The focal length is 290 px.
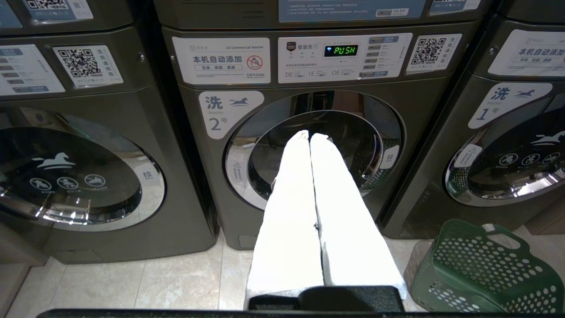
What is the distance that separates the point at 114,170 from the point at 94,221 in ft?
0.882

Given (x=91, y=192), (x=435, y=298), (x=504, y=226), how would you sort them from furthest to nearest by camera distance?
(x=504, y=226) > (x=435, y=298) > (x=91, y=192)

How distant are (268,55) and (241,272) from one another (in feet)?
3.124

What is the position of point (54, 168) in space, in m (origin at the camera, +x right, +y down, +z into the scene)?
(-0.638, 0.017, 0.804)

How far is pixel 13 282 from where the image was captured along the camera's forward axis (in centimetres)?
119.0

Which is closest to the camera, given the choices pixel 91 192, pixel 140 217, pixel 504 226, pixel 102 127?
pixel 102 127

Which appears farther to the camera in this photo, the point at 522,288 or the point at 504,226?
the point at 504,226

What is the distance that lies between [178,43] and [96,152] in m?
0.410

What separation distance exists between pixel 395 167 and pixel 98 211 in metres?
0.995

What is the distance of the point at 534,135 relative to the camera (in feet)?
2.808

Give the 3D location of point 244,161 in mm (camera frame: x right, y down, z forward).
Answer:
(-112, -2, 846)

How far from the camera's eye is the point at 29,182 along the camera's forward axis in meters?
0.838

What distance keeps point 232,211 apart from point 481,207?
96.6 centimetres

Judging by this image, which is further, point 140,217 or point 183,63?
point 140,217

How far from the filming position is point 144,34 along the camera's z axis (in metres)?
0.589

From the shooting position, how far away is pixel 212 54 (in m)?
0.585

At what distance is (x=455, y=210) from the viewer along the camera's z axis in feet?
3.742

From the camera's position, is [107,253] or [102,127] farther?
[107,253]

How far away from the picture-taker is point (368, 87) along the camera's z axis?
0.685 meters

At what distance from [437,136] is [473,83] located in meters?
0.191

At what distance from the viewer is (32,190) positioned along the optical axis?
863 millimetres

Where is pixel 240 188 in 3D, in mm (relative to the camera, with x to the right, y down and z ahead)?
(-136, 84, 934)

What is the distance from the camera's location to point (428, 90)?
72.3 centimetres
